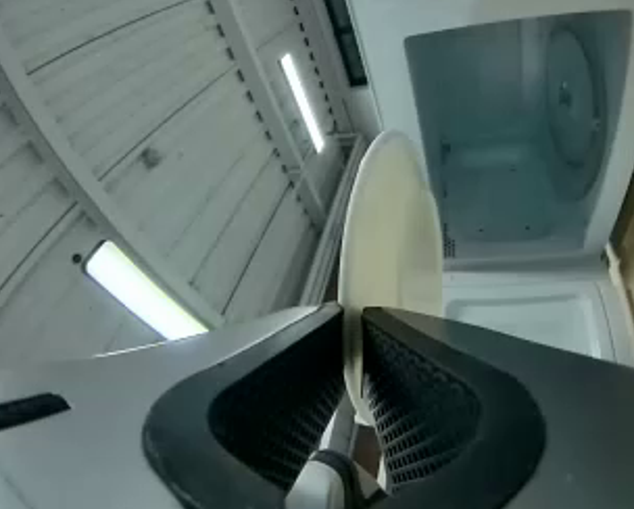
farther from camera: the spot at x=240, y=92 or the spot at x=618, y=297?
the spot at x=240, y=92
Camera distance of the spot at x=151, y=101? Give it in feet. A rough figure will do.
6 ft
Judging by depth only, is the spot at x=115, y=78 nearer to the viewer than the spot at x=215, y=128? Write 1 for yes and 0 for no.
1
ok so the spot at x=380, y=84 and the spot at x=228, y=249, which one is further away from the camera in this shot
the spot at x=228, y=249
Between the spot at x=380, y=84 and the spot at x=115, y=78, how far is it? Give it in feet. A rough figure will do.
7 ft
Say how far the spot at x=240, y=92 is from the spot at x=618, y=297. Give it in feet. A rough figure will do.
10 ft
